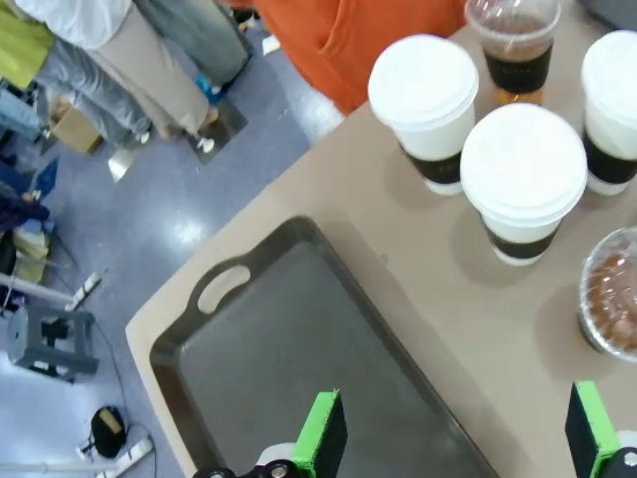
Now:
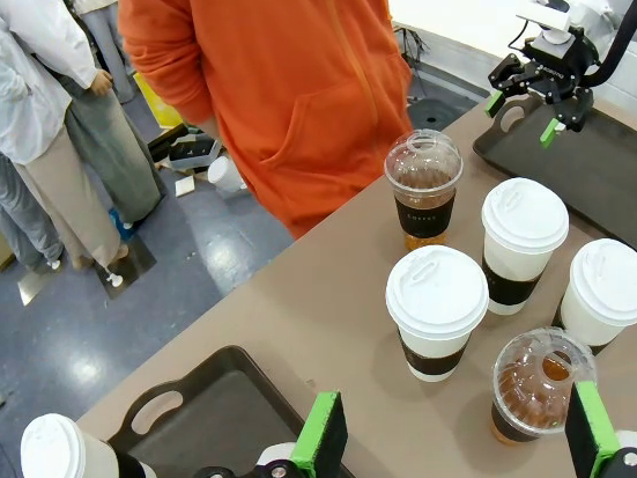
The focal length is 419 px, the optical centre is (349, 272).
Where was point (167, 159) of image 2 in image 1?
[251, 18]
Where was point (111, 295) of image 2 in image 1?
[203, 161]
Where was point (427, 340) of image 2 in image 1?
[508, 225]
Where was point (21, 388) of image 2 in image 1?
[117, 262]
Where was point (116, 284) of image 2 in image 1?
[207, 149]
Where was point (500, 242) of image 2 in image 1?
[602, 110]
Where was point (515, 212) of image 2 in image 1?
[621, 75]
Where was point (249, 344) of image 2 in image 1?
[318, 213]
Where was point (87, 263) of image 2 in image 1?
[176, 132]
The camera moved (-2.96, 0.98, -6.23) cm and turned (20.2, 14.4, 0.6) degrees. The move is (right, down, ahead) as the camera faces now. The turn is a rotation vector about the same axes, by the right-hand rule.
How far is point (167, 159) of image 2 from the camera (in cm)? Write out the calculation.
Same point in image 1: (251, 18)
Lens distortion: too large to triangulate
Depth by eye: about 222.7 cm
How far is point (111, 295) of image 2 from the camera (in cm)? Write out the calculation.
Same point in image 1: (203, 161)
Lens distortion: too large to triangulate
Depth by eye: about 177.3 cm
